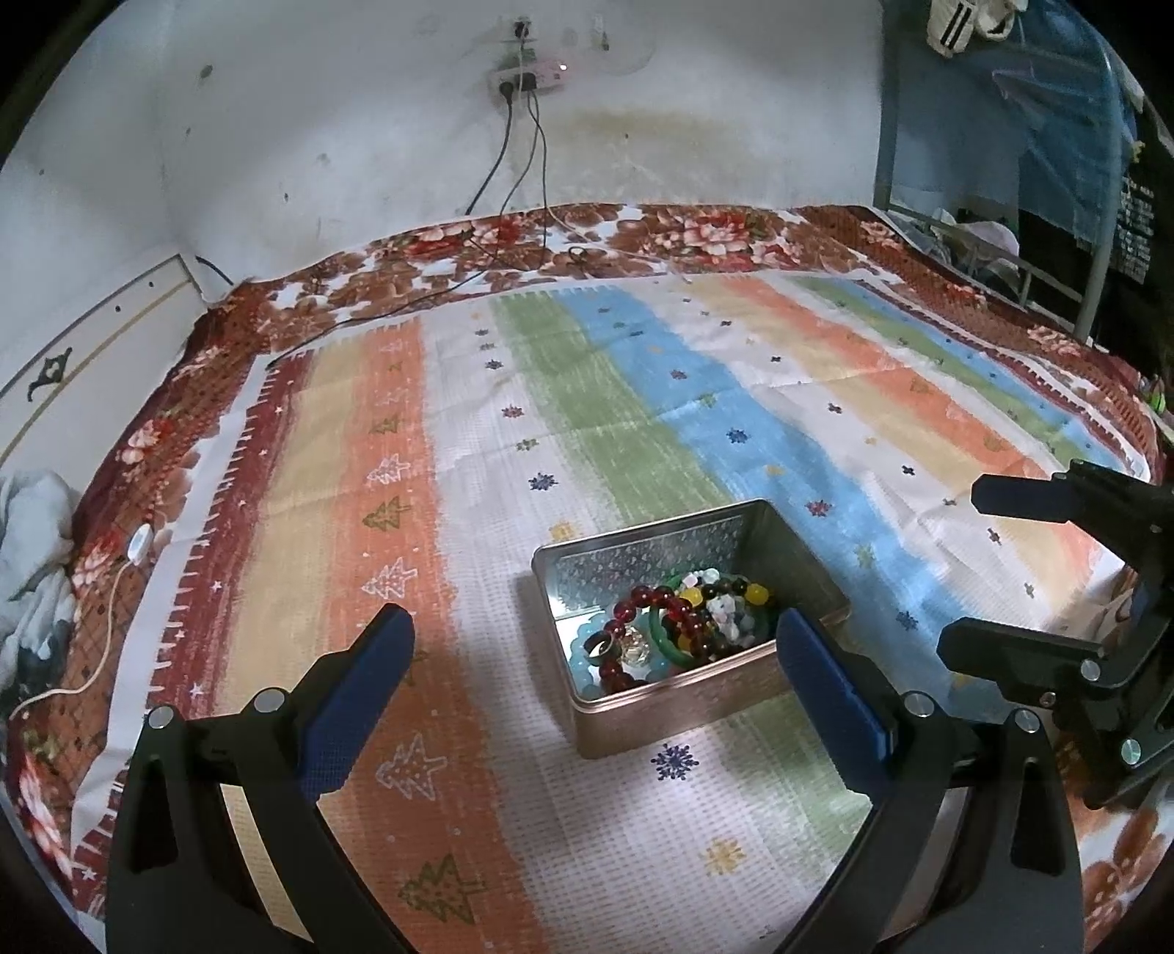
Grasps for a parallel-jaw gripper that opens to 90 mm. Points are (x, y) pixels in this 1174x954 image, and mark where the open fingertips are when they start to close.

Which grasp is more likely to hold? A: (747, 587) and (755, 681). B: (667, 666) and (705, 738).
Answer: B

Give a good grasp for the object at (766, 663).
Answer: [[670, 746], [679, 669]]

